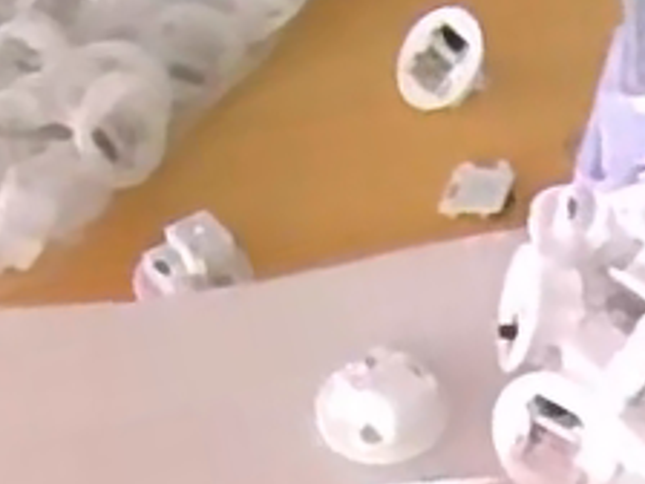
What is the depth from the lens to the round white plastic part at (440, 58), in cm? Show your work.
Edge pixels: (440, 6), (440, 110)
Actual span across the view ~ 3.2 cm
Span in pixels = 110 - 6 = 104 px
Focal length ~ 1620 px
Distance = focal length * actual span / span in pixels = 1620 * 3.2 / 104 = 49.8 cm
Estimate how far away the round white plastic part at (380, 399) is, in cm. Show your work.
Edge pixels: (312, 406), (447, 406)
Actual span across the view ~ 3.3 cm
Span in pixels = 447 - 312 = 135 px
Distance = focal length * actual span / span in pixels = 1620 * 3.3 / 135 = 39.6 cm
